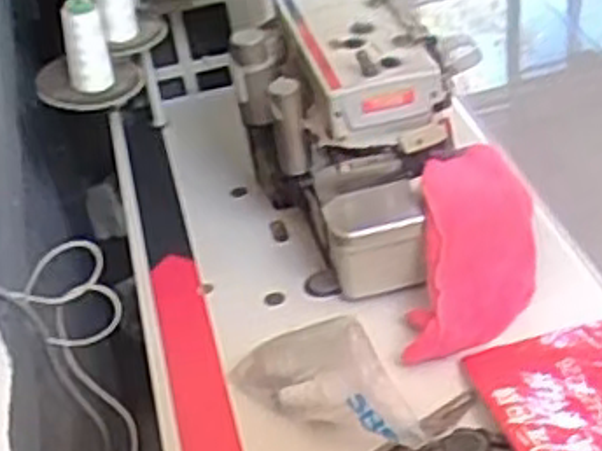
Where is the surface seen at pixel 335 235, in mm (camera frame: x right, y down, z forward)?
(39, 11, 1124)

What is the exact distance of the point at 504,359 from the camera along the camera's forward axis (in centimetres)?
104.7

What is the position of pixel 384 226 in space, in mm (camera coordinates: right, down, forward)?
(92, 1, 1094)

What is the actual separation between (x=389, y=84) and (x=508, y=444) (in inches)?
16.02

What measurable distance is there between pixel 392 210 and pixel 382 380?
0.288m

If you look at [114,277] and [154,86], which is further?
[114,277]

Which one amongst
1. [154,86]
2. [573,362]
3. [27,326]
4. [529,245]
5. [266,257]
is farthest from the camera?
[154,86]

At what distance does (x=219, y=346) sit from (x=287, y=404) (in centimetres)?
17.2

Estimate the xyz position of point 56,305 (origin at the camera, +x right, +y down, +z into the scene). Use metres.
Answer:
(-0.216, 0.071, 0.891)

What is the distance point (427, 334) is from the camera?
1.044 metres

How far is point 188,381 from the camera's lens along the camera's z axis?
47.12 inches

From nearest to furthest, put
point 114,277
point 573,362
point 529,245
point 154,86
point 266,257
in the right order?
point 573,362 → point 529,245 → point 266,257 → point 154,86 → point 114,277

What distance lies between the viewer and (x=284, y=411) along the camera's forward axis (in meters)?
1.021

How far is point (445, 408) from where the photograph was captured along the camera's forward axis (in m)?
1.000

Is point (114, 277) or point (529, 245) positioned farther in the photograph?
point (114, 277)

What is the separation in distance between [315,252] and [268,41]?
26.9 centimetres

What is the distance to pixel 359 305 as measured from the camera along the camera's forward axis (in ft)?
3.781

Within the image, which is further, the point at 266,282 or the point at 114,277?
the point at 114,277

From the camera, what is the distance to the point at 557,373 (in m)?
1.014

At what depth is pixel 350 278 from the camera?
1.146 meters

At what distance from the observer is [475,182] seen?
3.738 ft

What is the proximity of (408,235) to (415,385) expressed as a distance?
0.179 m

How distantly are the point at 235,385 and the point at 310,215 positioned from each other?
0.816 ft
